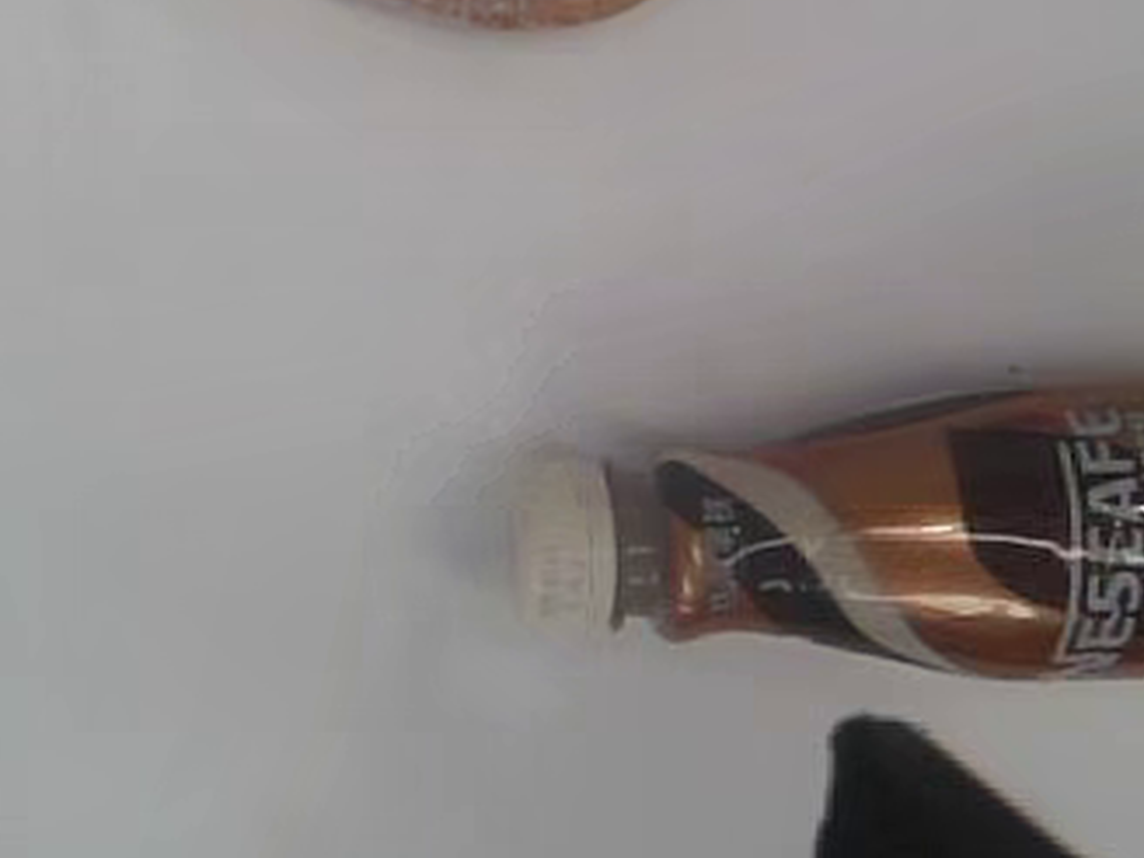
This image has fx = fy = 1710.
Q: the white cap @ (566, 524) broader than 7.9 millimetres
A: yep
Q: depth from camera for the white cap @ (566, 524)
Answer in a sentence.
A: The depth of the white cap @ (566, 524) is 319 millimetres.
Q: Sanity check: how long is the white cap @ (566, 524) really? Answer in a sentence.
A: End to end, the white cap @ (566, 524) spans about 34 millimetres.
